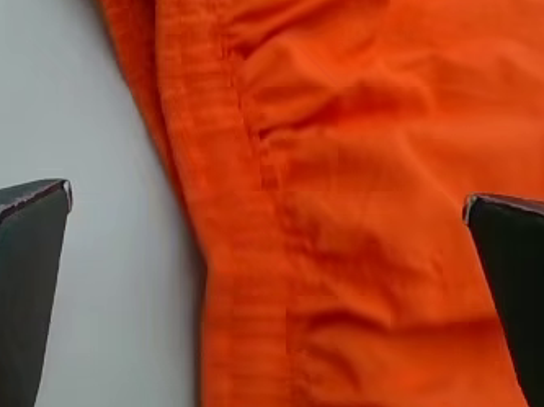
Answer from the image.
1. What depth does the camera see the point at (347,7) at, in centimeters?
roughly 19.3 cm
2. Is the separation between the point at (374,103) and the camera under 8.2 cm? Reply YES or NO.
NO
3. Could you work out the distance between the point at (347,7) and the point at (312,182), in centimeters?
roughly 6.1 cm
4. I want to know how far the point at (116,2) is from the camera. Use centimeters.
roughly 16.8 cm
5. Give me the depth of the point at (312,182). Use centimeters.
roughly 16.6 cm
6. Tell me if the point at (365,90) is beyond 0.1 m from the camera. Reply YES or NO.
YES
